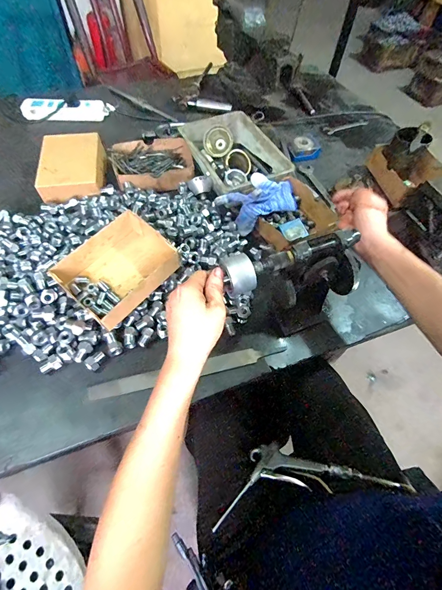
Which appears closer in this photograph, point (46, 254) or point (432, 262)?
point (46, 254)

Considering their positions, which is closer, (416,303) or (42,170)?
(416,303)

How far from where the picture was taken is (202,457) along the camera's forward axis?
0.559 metres

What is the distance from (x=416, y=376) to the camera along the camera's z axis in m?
1.074

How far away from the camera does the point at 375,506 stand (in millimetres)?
458

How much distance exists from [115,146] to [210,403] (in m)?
0.595

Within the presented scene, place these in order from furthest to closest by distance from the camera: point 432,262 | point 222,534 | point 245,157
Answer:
point 245,157 → point 432,262 → point 222,534

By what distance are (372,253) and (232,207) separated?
32.6 centimetres

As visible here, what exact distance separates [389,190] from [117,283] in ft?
2.086

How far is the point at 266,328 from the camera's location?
0.508 m

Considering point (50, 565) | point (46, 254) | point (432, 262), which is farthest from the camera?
point (432, 262)

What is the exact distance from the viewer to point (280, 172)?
66.2 centimetres

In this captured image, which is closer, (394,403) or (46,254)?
(46,254)

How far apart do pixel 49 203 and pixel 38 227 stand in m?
0.060

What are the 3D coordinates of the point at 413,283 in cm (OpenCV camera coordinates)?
(26.5, -1.6, 41.9)

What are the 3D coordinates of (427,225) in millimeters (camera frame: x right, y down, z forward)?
(408, -137, 601)

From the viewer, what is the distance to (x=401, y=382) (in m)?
1.085

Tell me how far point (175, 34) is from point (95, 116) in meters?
1.438

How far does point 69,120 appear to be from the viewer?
2.642 feet

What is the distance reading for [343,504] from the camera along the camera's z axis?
0.467 m

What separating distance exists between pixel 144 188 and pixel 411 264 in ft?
1.714

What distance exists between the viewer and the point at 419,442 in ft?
3.312

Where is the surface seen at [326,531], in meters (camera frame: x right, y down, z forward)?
(0.155, 0.348, 0.449)
